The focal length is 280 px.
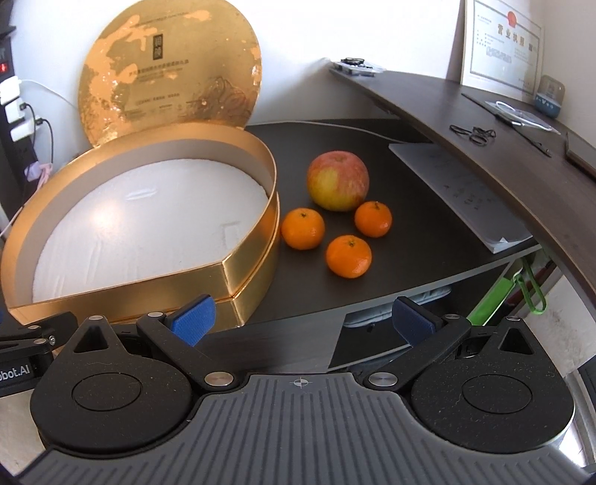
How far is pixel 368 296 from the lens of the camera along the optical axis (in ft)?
0.929

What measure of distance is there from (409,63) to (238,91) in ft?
1.478

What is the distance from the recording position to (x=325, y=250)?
32.8cm

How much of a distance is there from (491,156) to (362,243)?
0.699 feet

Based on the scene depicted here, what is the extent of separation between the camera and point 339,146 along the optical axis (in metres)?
0.527

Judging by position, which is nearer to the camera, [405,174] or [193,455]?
[193,455]

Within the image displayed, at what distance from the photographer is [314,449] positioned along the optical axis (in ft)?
0.129

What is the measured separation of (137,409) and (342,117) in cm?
69.3

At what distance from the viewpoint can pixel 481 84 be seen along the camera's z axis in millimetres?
614

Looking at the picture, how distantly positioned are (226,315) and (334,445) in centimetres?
21.6

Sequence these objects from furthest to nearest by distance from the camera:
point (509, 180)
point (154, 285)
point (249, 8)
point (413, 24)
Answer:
1. point (413, 24)
2. point (249, 8)
3. point (509, 180)
4. point (154, 285)

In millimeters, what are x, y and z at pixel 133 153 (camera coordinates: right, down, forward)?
(-300, -147, 403)

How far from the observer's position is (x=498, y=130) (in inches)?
14.82

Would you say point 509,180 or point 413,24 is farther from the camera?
point 413,24

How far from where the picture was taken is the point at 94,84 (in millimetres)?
358

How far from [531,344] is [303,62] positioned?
62.9 centimetres

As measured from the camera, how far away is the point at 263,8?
0.417 meters

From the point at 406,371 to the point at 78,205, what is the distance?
0.513 metres

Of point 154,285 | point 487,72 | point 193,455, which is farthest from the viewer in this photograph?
point 487,72

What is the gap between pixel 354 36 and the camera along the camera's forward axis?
50.2cm

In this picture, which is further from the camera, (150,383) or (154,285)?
(154,285)

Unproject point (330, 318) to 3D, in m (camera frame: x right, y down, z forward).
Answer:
(0.028, 0.085, 0.287)

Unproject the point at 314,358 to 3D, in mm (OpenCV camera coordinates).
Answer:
(13, 166, 358)
